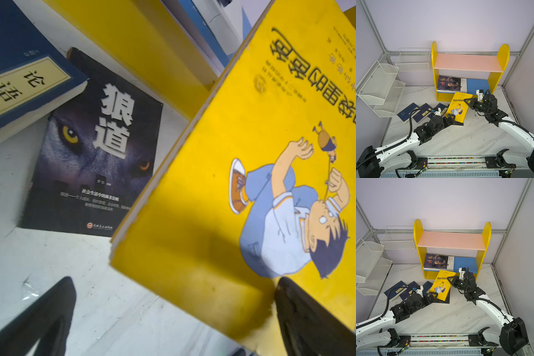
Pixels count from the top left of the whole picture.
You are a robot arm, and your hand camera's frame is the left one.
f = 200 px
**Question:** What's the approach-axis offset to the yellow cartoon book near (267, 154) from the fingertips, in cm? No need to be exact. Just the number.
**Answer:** 4

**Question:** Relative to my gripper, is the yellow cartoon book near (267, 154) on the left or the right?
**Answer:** right

